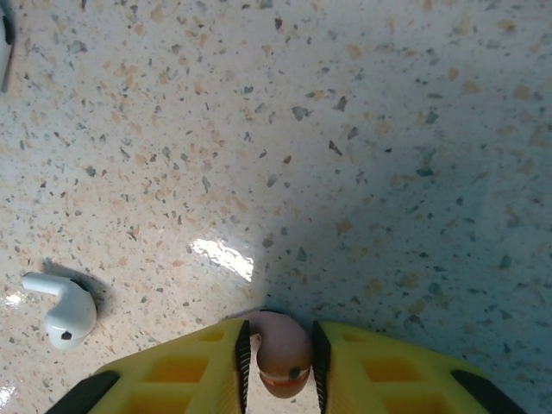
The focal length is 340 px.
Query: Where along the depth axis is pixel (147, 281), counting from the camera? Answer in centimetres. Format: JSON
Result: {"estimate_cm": 10.8}
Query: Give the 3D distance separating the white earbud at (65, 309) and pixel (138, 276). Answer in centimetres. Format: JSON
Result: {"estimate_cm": 2.6}
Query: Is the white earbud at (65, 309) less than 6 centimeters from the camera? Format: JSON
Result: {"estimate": false}
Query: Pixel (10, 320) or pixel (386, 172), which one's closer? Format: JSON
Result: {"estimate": "pixel (386, 172)"}
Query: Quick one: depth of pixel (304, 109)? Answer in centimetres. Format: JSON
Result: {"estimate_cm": 8.1}
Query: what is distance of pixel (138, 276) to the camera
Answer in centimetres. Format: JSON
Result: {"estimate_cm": 10.9}
